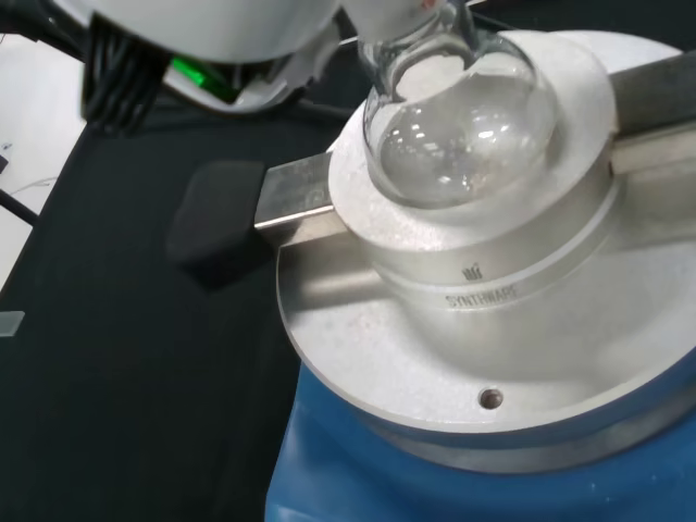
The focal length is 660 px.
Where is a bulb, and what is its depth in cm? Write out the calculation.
Position in the image: (460, 120)
Edges: (366, 151), (534, 66)
Size in pixels = sqrt((534 - 366)**2 + (151 - 66)**2) = 188 px
Actual size ~ 4.7 cm
Distance = focal length * actual size / size in pixels = 660 * 4.7 / 188 = 16.5 cm
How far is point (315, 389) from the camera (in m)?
0.225
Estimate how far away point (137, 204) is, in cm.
44.3
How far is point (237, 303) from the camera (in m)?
0.351
